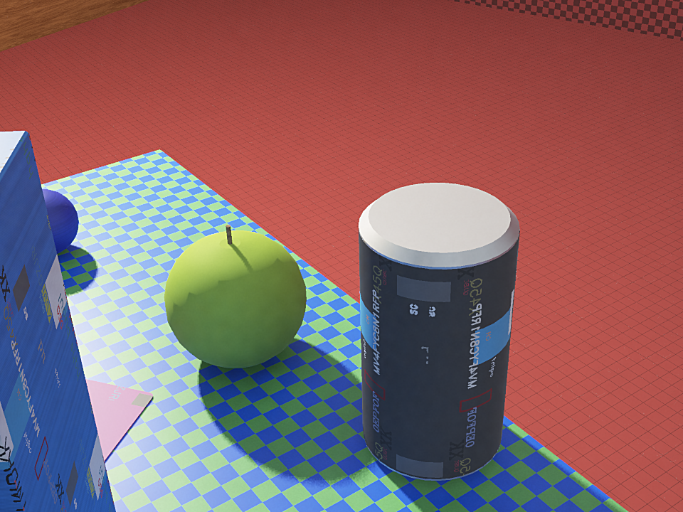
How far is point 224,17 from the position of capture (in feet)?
11.111

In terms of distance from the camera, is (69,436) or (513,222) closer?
(69,436)

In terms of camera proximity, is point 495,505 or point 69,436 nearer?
point 69,436

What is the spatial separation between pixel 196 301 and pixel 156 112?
2288mm

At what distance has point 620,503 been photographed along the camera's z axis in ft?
4.412

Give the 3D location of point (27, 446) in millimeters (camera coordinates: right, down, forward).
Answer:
(-83, 51, 242)

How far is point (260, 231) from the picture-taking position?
23.94 inches

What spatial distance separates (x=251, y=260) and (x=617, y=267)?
155.3 cm

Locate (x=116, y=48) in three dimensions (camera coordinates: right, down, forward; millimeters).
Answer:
(-773, -715, 3130)

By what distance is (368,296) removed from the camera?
377mm

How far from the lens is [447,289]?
1.160ft

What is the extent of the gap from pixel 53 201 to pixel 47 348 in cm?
32.5

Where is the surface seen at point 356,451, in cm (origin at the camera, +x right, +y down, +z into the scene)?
(0.7, 9.3, 43.1)

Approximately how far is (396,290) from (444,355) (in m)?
0.035

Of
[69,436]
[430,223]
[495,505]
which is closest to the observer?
[69,436]

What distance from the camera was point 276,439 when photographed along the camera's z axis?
440 millimetres

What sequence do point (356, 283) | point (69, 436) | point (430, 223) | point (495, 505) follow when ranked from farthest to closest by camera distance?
1. point (356, 283)
2. point (495, 505)
3. point (430, 223)
4. point (69, 436)

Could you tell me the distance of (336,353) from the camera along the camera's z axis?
19.50 inches

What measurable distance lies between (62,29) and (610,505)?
3261 millimetres

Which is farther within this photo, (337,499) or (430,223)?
(337,499)

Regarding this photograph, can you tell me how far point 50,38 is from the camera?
324.1 centimetres

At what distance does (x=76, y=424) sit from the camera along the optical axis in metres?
0.291

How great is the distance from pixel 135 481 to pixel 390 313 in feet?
0.488
